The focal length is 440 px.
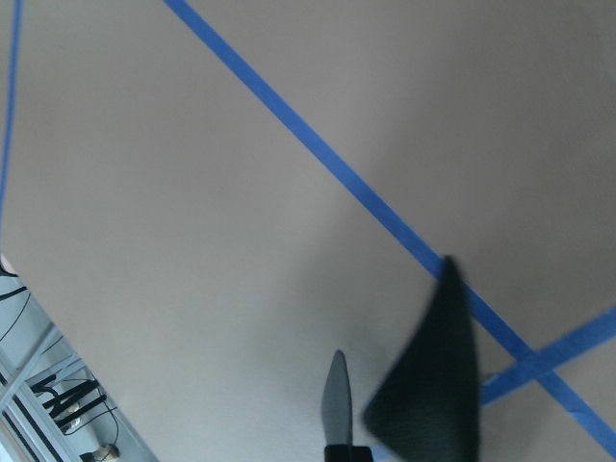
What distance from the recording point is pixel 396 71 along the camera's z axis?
0.639ft

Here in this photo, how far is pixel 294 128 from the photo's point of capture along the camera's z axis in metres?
0.234

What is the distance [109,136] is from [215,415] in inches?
9.37

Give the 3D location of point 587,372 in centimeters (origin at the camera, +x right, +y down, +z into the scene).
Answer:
(12.0, 6.2, 19.0)

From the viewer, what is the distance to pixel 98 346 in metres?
0.455

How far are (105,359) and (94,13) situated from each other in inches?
12.93

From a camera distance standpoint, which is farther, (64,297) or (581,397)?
(64,297)

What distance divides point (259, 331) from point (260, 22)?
0.630 ft

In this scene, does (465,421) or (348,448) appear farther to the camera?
(465,421)

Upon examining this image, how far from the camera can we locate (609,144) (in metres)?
0.160

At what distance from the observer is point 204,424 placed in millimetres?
385

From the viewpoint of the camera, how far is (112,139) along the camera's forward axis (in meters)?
0.326

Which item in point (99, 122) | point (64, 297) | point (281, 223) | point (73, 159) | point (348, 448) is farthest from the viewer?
point (64, 297)

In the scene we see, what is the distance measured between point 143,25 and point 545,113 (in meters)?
0.230

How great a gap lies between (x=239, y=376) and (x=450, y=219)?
0.209 metres

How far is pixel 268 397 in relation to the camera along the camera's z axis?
322 millimetres

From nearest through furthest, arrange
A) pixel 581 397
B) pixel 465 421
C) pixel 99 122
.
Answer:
1. pixel 581 397
2. pixel 465 421
3. pixel 99 122

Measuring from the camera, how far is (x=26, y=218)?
455 millimetres

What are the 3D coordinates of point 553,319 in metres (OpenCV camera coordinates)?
(0.106, 0.039, 0.191)

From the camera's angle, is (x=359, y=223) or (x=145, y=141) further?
(x=145, y=141)

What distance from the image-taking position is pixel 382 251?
22.9 centimetres

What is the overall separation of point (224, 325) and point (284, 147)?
14.8 cm

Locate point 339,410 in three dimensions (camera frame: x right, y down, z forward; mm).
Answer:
(13, 74, 181)
